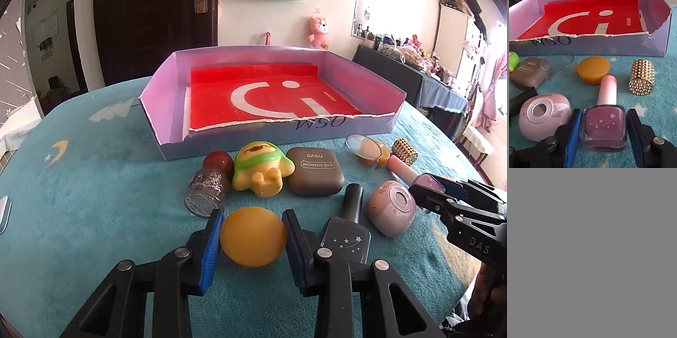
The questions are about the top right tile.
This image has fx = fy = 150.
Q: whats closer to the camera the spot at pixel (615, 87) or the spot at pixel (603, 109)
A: The spot at pixel (603, 109)
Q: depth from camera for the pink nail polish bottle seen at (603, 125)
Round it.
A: 10 centimeters
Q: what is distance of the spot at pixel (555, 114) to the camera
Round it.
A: 12 centimeters
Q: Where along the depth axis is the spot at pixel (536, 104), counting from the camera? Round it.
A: 12 centimeters
